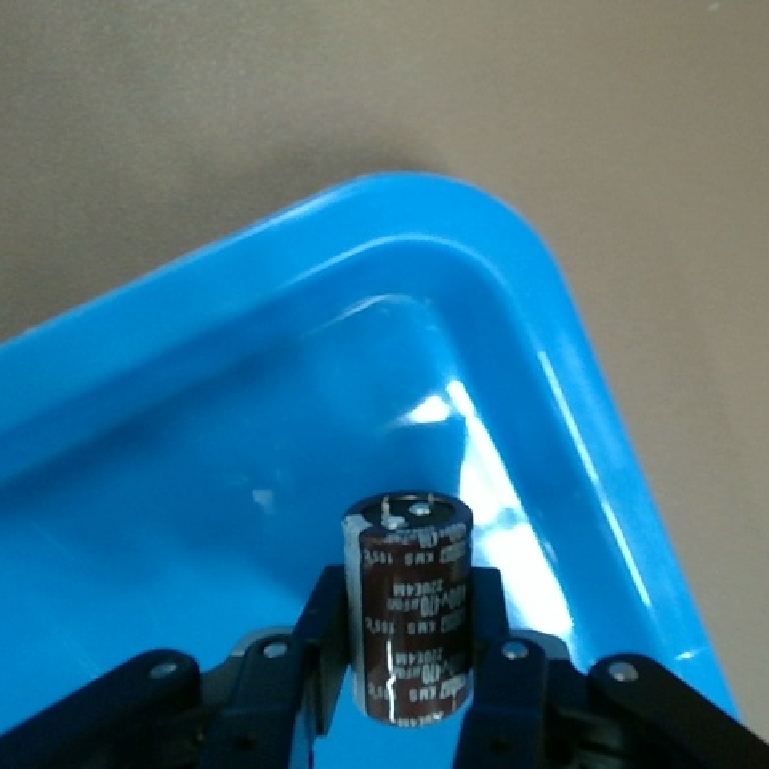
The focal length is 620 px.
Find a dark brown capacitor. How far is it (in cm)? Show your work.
Pixel: (407, 609)
Edges: (348, 610), (470, 610)
Size in the image = 470 - 348 = 122 px
Actual size ≈ 2.7 cm
Distance = focal length * actual size / size in the image = 620 * 2.7 / 122 = 13.7 cm
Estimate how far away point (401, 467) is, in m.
0.160
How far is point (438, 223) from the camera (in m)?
0.123
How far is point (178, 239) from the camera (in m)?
0.143
